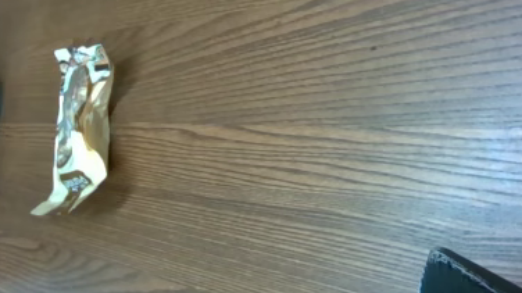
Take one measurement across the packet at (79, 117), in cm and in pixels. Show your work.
Actual size ~ 20.6 cm
Edge pixels: (65, 213), (90, 45)
Apparent size = sqrt((90 - 65)**2 + (213 - 45)**2) = 170 px
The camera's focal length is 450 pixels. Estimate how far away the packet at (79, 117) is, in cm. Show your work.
Distance = focal length * actual size / apparent size = 450 * 20.6 / 170 = 54.5 cm
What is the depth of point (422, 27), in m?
0.36
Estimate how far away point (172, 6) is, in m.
0.53
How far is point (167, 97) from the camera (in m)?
0.51
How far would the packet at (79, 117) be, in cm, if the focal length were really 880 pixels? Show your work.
Distance = focal length * actual size / apparent size = 880 * 20.6 / 170 = 106.6 cm
